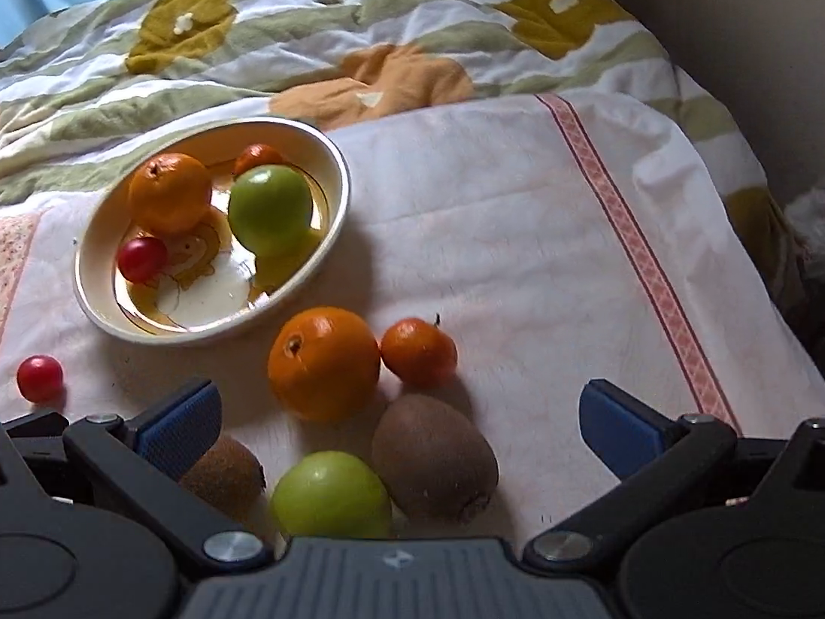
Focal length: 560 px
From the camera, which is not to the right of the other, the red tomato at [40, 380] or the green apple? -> the red tomato
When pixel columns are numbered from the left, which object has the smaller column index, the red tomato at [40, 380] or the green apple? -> the red tomato
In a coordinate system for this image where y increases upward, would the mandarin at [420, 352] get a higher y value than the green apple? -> yes
